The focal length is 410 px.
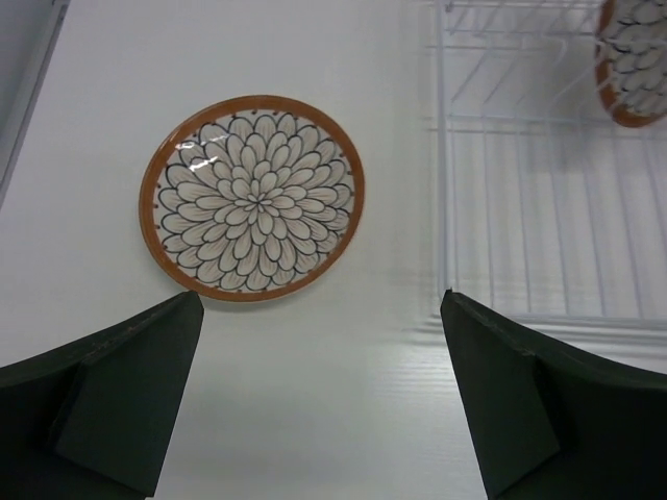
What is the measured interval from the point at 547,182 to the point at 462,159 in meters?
0.085

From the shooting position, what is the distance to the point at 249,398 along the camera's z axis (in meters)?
0.339

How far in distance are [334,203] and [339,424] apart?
0.630 feet

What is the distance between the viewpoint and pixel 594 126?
0.414 m

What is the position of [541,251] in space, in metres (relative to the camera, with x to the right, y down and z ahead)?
(0.187, 0.001, 0.372)

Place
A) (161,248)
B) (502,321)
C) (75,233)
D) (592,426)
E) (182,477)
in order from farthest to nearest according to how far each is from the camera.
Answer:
(75,233) → (161,248) → (182,477) → (502,321) → (592,426)

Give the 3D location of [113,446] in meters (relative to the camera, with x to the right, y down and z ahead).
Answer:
(-0.050, 0.044, 0.091)

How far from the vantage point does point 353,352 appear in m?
0.348

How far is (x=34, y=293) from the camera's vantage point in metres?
0.377

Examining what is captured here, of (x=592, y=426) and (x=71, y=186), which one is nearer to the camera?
(x=592, y=426)

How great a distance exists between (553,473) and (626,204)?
1.307ft

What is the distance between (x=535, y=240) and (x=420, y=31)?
27.2 centimetres

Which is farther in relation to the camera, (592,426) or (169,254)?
(169,254)

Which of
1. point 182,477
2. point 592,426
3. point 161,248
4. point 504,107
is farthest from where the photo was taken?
point 504,107

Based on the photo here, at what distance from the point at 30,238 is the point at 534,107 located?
1.727 ft

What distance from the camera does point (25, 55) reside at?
1.599 feet

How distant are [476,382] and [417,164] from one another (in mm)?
321

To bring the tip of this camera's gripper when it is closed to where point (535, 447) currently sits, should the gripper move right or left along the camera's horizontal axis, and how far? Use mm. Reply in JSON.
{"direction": "right", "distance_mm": 46}

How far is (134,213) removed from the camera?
1.314ft

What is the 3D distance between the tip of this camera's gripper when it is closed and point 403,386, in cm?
22.0

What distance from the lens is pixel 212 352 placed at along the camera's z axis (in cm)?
35.2

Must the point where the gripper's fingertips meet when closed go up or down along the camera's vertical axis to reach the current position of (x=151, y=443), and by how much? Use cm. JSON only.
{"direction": "down", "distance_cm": 3.3}

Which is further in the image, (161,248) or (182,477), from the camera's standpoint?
(161,248)

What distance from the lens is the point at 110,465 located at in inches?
3.54

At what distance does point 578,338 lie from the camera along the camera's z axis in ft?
1.132

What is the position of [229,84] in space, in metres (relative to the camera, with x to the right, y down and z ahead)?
(-0.119, -0.183, 0.449)

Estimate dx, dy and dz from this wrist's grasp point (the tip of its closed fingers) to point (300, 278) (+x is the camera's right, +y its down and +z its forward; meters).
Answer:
(-0.025, 0.006, 0.202)
